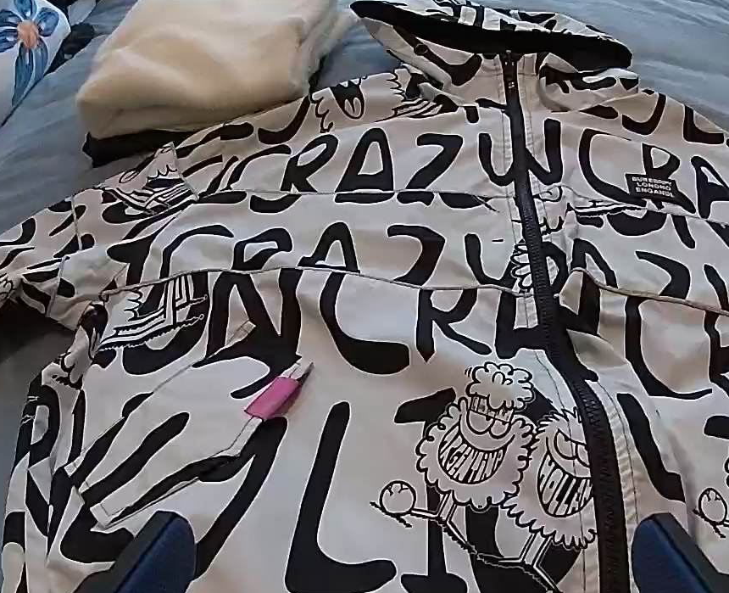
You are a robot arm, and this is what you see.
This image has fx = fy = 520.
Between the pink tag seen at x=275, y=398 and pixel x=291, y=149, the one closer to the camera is the pink tag seen at x=275, y=398.
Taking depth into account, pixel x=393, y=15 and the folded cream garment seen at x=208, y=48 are 19.0 cm apart.
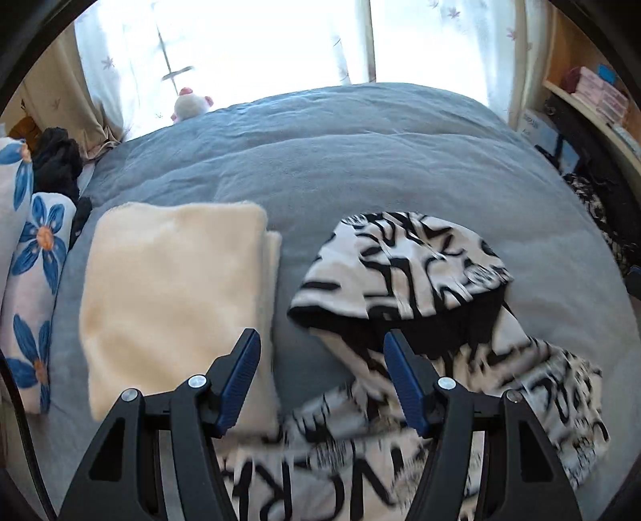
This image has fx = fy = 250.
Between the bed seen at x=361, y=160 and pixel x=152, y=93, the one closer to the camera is the bed seen at x=361, y=160.
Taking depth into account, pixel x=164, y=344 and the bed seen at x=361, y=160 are 42.8 cm apart.
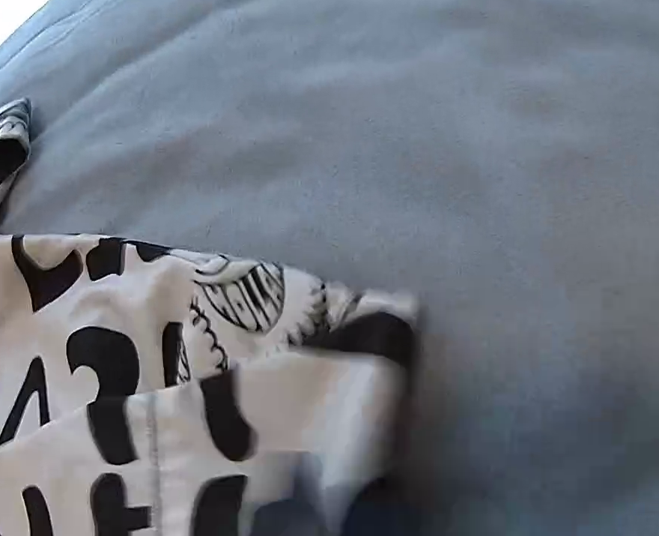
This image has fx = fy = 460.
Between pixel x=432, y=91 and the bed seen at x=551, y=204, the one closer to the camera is the bed seen at x=551, y=204.
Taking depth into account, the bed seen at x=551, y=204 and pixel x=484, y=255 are 2.5 cm apart.
